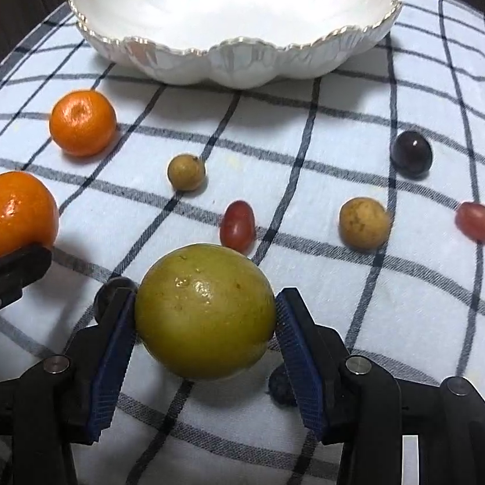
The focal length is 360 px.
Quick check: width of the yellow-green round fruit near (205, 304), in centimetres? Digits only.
4.2
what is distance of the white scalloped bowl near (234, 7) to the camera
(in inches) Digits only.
13.0
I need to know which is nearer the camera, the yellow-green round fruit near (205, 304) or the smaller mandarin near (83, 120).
yellow-green round fruit
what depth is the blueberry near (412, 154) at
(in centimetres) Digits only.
18.4
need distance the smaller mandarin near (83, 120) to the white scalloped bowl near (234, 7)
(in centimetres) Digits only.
21.4
